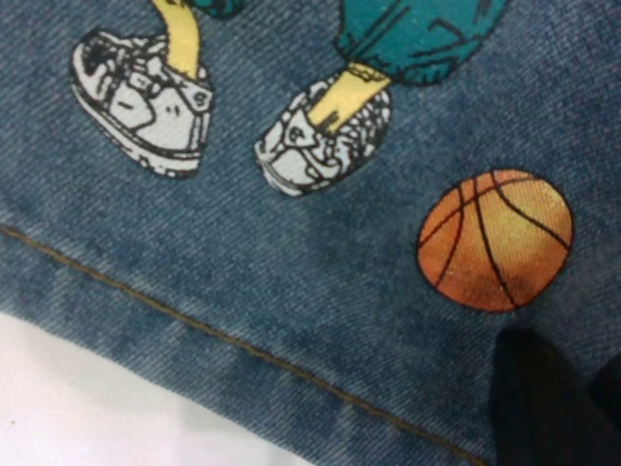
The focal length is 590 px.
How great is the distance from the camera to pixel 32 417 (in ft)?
0.37

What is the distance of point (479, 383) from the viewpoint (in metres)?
0.11

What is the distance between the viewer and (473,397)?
10.9 cm

